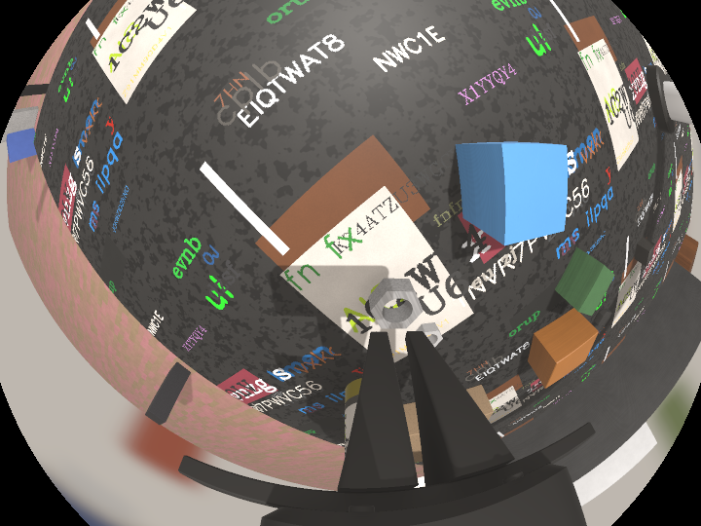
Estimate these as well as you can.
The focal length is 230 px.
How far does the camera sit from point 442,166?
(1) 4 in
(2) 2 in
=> (1) 4 in
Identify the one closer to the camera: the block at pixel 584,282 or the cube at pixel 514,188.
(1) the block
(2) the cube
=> (2) the cube
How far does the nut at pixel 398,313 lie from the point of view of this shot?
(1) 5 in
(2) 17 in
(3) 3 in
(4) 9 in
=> (1) 5 in
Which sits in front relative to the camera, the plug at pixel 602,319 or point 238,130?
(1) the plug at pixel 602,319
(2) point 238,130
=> (2) point 238,130
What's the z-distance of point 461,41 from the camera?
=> 3 in
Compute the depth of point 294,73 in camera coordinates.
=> 3 in
